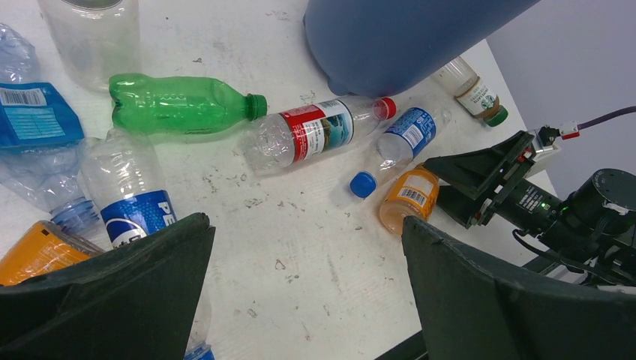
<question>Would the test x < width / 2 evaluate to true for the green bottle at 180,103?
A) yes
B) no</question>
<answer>A)</answer>
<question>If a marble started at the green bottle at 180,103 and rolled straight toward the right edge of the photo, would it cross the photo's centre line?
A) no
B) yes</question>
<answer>B)</answer>
